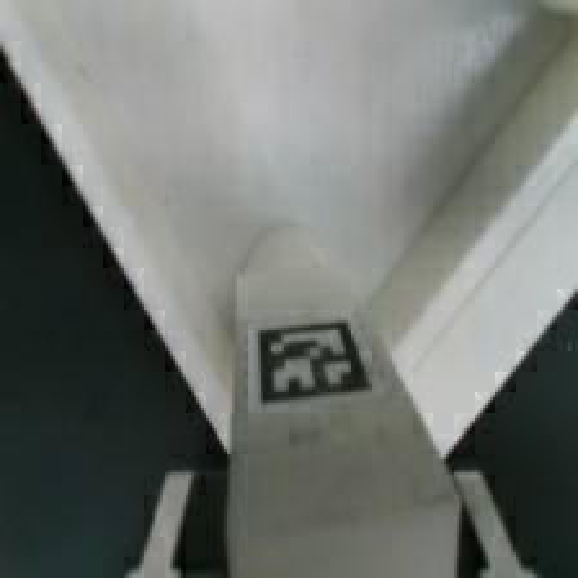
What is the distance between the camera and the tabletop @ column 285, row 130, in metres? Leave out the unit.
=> 0.132
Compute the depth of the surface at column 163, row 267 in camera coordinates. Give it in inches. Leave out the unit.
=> 4.5
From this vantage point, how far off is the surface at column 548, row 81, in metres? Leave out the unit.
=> 0.132
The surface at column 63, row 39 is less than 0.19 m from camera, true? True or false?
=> true
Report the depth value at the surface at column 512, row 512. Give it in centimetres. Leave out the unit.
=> 16.9
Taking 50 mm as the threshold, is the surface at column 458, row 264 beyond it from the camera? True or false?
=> true
